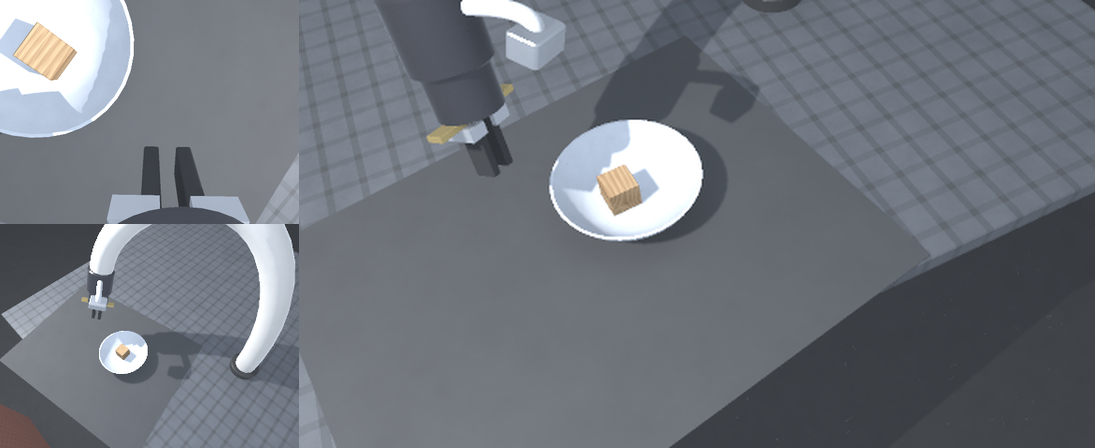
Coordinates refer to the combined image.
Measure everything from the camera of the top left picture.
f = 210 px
Before approaching the bowl, the arm must first move 8.2 cm left and 2.2 cm up.
In this image, the block sits on the gripper's left.
